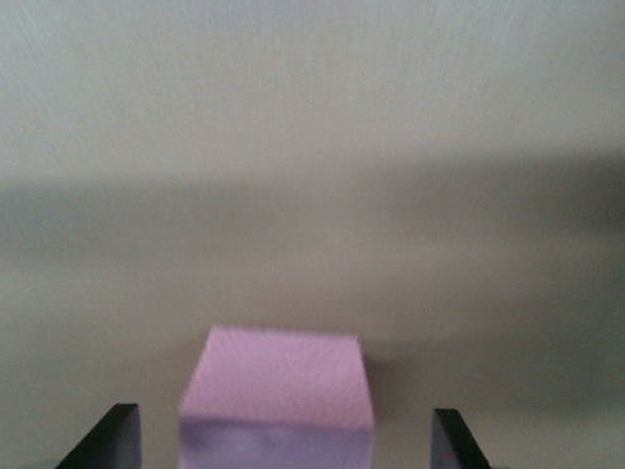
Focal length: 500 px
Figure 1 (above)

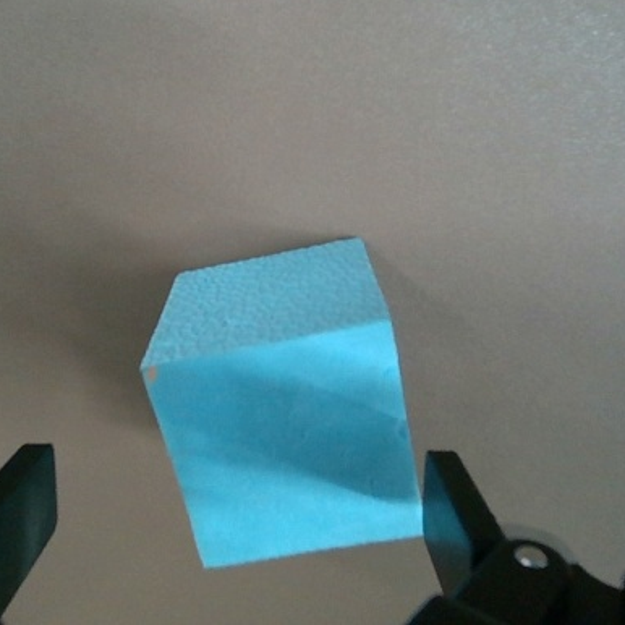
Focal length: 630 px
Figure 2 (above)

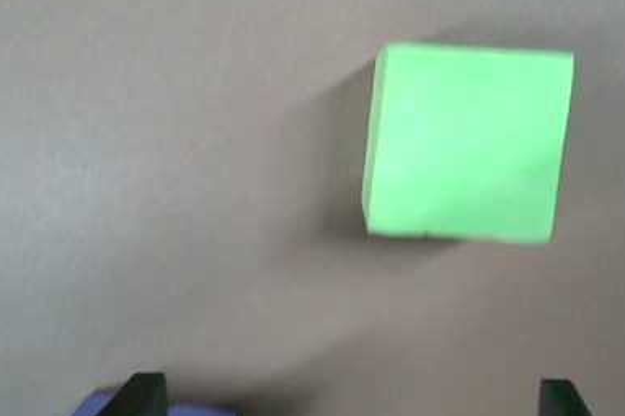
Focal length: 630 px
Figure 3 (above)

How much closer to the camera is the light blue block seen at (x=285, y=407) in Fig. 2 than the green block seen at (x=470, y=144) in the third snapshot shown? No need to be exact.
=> 6 cm
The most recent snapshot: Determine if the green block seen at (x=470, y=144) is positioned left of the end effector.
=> No
